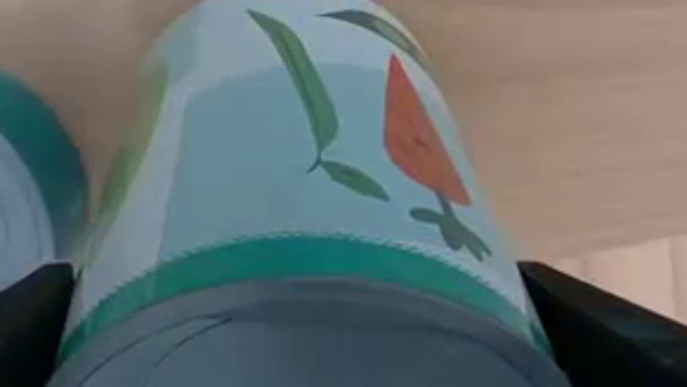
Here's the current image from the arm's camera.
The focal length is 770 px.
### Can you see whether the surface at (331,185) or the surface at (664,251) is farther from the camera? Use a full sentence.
Seen from the camera, of the surface at (331,185) and the surface at (664,251) the further one is the surface at (664,251).

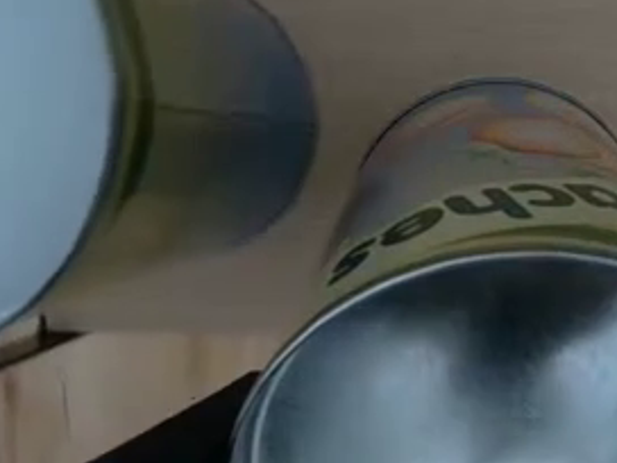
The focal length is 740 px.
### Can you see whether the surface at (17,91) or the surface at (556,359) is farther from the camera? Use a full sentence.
Seen from the camera, of the surface at (17,91) and the surface at (556,359) the further one is the surface at (17,91).

